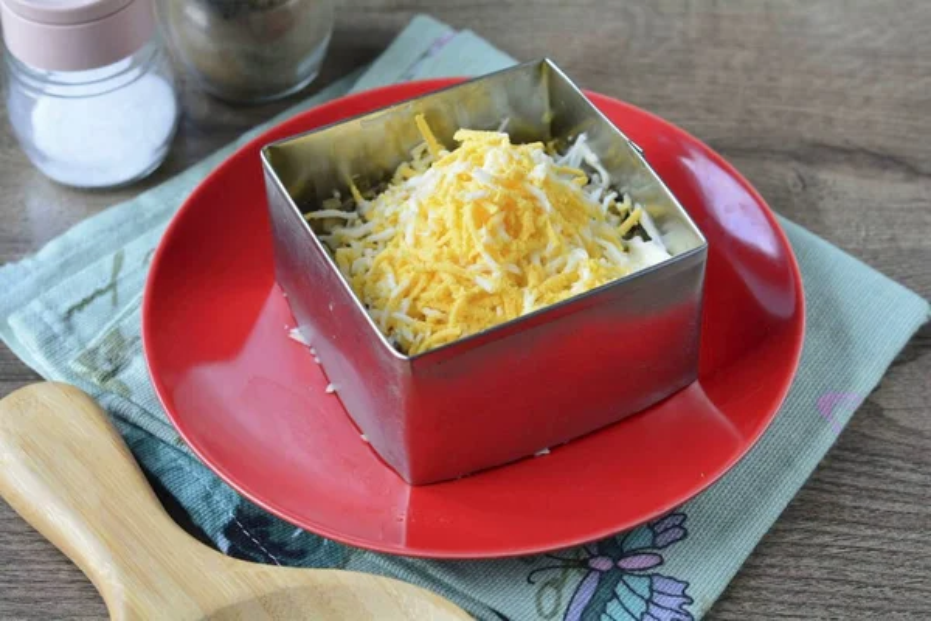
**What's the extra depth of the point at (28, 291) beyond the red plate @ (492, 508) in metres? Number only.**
0.080

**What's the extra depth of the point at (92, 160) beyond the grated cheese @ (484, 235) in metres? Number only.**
0.091

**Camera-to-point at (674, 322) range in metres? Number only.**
0.527

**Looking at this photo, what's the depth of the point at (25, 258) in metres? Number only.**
0.605

